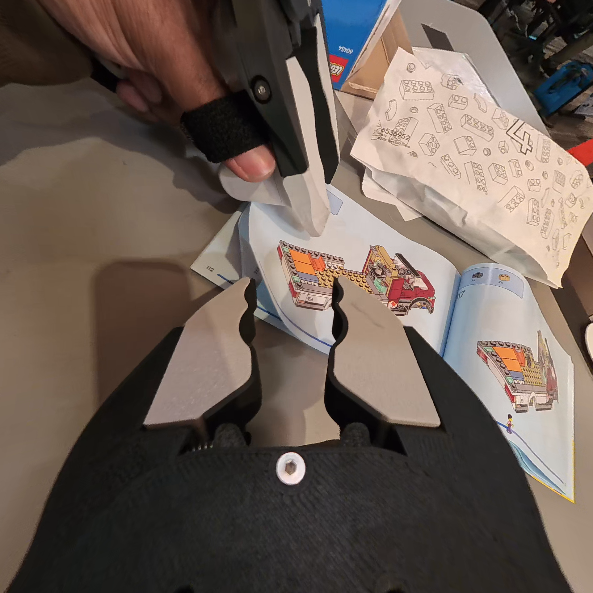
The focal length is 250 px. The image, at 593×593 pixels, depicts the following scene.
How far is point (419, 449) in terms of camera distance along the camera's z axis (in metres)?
0.056

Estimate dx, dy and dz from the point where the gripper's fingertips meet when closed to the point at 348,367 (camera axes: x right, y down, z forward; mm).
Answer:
(17, 30, -68)

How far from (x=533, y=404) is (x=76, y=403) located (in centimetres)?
28.1

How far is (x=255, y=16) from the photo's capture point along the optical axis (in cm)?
7.8

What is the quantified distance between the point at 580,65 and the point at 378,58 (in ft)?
13.258

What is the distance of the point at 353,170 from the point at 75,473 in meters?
0.251

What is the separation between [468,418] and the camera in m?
0.063

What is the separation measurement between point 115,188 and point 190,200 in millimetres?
42

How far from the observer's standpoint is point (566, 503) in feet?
0.664

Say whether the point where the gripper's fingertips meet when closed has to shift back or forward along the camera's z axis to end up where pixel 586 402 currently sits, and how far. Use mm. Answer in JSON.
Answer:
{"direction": "forward", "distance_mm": 101}

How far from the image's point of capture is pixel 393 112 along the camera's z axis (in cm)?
21.3

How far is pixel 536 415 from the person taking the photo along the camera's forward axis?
0.583ft

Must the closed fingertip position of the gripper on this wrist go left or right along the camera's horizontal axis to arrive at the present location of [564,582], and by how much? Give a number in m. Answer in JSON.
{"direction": "right", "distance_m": 0.044}

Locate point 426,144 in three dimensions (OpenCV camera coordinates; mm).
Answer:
(108, -126, 206)

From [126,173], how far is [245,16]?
12.2cm

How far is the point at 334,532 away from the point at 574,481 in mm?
309

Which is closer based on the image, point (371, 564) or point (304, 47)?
point (371, 564)

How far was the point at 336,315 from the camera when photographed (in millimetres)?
102

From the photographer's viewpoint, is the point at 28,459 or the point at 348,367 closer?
the point at 348,367

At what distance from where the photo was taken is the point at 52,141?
0.148m

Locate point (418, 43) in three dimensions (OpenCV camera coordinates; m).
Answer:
(0.163, -0.338, 0.333)

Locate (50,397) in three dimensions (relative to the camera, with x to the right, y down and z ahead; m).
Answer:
(-0.116, 0.047, 0.117)

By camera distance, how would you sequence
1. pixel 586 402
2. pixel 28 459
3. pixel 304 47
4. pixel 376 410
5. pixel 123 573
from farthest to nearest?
pixel 586 402 → pixel 304 47 → pixel 28 459 → pixel 376 410 → pixel 123 573

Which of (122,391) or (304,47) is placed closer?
(122,391)

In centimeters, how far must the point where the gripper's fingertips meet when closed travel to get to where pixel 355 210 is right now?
10.5

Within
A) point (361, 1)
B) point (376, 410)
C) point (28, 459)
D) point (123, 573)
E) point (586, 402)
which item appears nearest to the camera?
point (123, 573)

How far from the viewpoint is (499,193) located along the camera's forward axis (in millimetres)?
210
